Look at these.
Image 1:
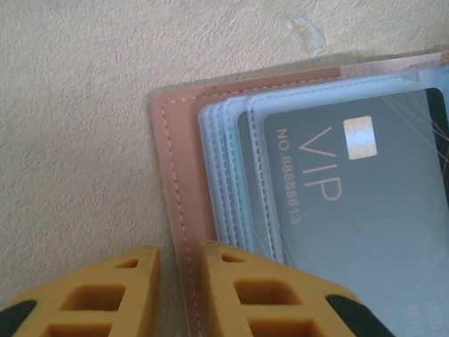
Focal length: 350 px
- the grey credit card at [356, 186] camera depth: 10.4 cm
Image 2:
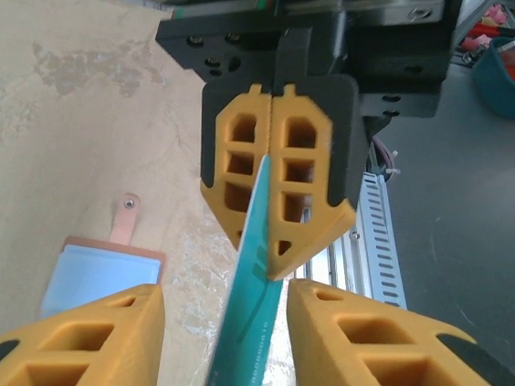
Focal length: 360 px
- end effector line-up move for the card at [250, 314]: 0.9 cm right / 1.9 cm down
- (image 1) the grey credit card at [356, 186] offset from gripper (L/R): 5.4 cm right
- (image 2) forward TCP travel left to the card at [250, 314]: 1.0 cm
